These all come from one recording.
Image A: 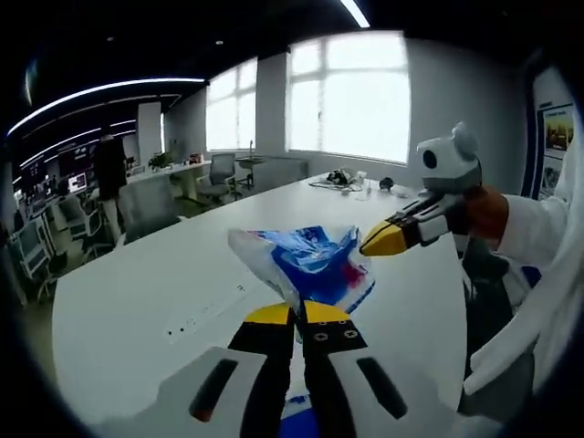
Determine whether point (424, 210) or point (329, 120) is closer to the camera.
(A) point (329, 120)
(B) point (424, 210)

(B)

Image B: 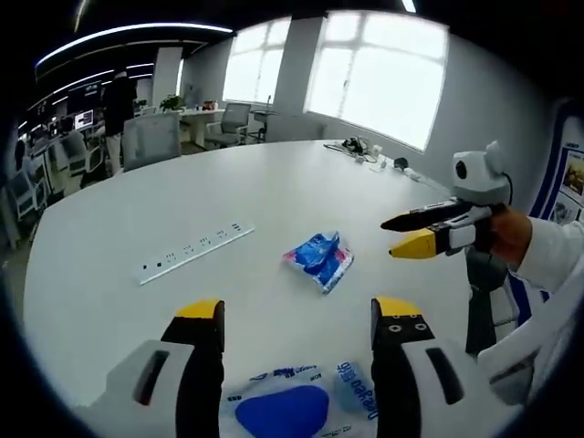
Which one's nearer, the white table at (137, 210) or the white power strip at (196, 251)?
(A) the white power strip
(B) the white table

(A)

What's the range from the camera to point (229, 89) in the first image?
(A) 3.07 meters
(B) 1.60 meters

(A)

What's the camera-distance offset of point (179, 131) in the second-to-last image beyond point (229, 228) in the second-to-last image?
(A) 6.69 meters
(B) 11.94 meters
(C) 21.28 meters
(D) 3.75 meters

(D)

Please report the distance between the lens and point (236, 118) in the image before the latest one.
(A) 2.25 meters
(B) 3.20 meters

(B)

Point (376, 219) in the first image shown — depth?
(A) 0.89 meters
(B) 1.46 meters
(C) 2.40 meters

(A)

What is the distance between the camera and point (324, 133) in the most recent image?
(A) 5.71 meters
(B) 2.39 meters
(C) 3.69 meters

(B)

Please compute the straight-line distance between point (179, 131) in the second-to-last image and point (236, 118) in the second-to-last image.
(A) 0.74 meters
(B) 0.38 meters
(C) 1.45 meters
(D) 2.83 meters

(D)

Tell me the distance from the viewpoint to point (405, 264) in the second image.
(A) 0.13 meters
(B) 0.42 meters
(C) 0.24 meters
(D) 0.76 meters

(B)

